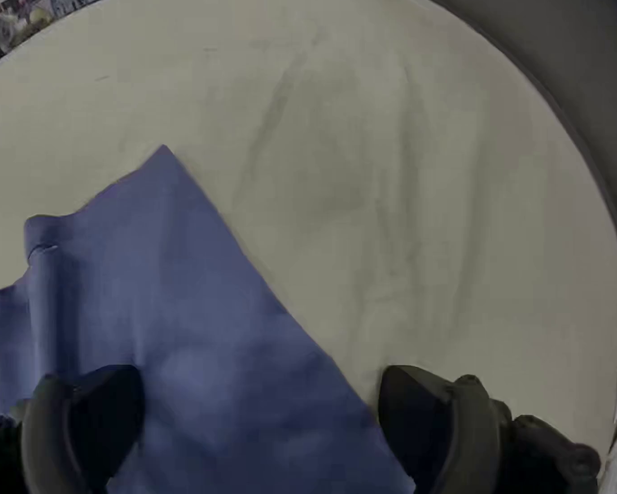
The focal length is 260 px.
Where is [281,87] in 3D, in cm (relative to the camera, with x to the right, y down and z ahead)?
(-1.3, -10.0, 14.1)

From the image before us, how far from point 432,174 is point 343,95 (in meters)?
0.072

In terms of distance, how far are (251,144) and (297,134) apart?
26mm

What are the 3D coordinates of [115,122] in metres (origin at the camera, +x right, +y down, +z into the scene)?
(-0.115, -0.081, 0.115)

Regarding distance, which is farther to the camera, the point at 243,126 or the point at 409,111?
the point at 409,111

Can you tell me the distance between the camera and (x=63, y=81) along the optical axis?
0.430ft

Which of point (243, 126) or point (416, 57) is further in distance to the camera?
point (416, 57)

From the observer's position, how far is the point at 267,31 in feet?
0.563

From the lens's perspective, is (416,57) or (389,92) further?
(416,57)

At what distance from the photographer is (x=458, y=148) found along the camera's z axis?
5.68 inches

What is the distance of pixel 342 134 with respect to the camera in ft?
0.441

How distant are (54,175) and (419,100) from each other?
9.72 inches

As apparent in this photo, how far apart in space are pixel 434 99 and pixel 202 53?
0.590 feet

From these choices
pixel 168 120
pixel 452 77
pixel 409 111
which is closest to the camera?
pixel 168 120

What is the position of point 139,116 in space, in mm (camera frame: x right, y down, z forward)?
(-99, -82, 120)

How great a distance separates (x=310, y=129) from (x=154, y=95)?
0.105 metres

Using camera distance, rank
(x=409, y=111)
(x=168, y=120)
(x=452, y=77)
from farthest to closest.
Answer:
(x=452, y=77) → (x=409, y=111) → (x=168, y=120)

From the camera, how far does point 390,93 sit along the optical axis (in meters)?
0.153

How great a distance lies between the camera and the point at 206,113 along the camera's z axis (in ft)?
0.420

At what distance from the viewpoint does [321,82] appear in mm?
147

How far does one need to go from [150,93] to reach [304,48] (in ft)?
0.397

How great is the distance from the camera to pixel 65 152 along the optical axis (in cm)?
10.3

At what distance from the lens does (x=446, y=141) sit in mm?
144
